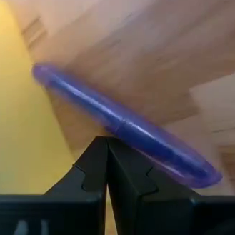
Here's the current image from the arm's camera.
Give me the longest visible dimension of the purple marker located at (x=126, y=126). Use cm. Leave out the unit.
8.6
How far should the jaws open to grab the purple marker located at (x=126, y=126)? Use cm. Leave out the unit.
1.2
